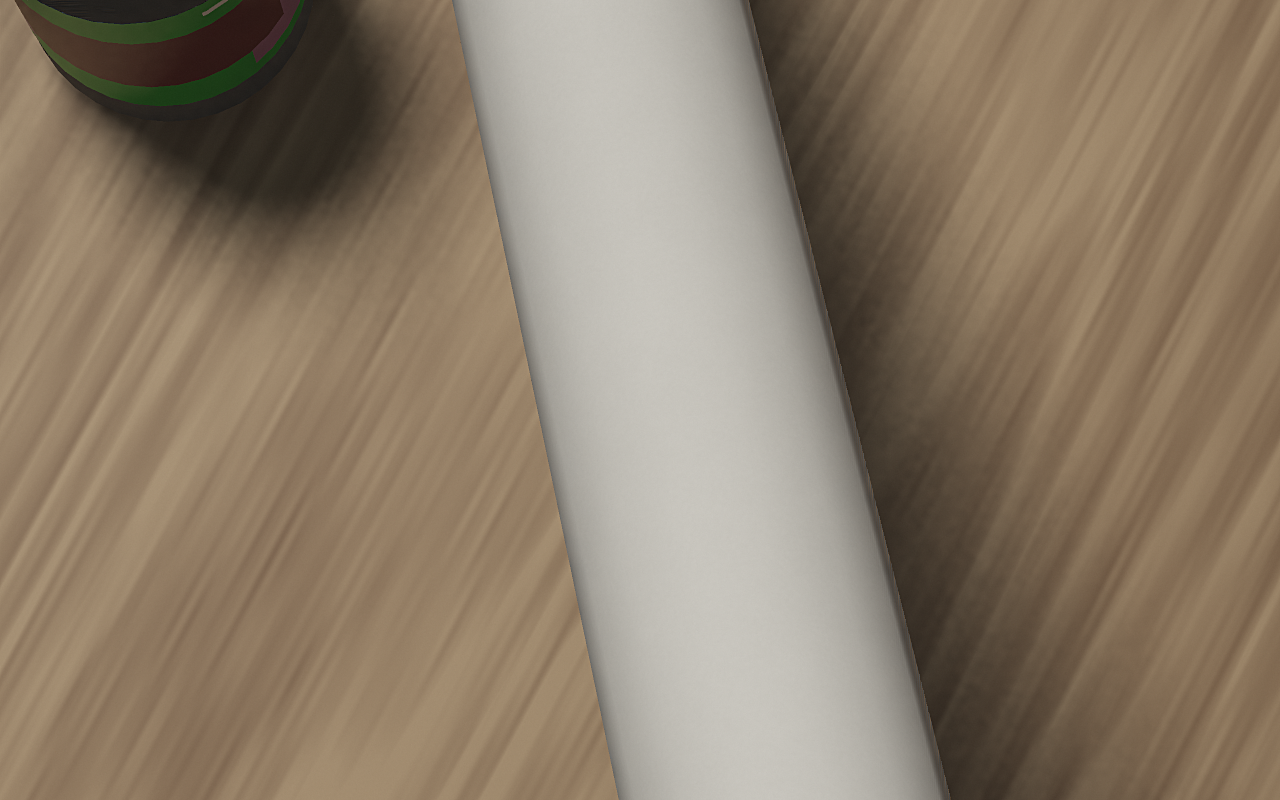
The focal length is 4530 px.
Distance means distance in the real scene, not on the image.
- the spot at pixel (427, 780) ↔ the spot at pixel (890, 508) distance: 9.5 centimetres.
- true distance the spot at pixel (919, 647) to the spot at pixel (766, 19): 11.6 centimetres.
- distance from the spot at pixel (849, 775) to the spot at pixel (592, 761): 22.6 centimetres.
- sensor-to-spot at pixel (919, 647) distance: 80.1 centimetres.
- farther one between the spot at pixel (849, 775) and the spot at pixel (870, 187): The spot at pixel (870, 187).
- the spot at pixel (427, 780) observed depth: 79.6 centimetres.
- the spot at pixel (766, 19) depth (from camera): 81.5 centimetres.
